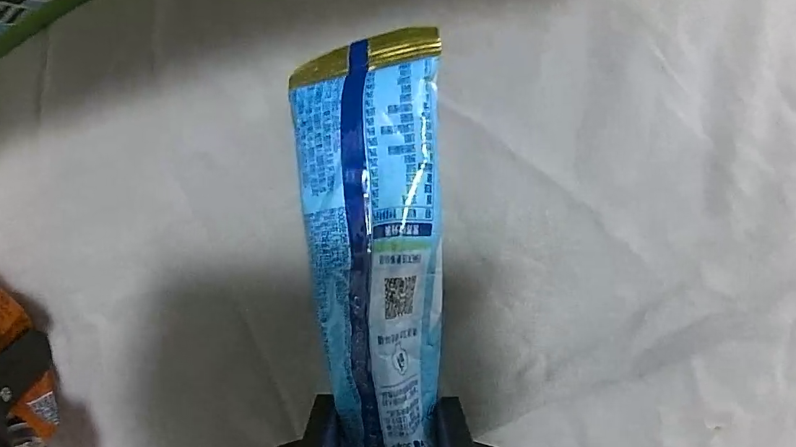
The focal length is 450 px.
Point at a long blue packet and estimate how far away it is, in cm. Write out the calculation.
Position in the image: (383, 237)
Endpoints: (318, 313), (442, 308)
Size in the image = sqrt((442 - 318)^2 + (313 - 308)^2) = 124 px
Real size ≈ 2.7 cm
Depth = focal length * real size / size in the image = 450 * 2.7 / 124 = 9.8 cm
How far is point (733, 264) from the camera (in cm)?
9.4
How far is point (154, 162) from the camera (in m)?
0.104
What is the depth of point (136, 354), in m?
0.117
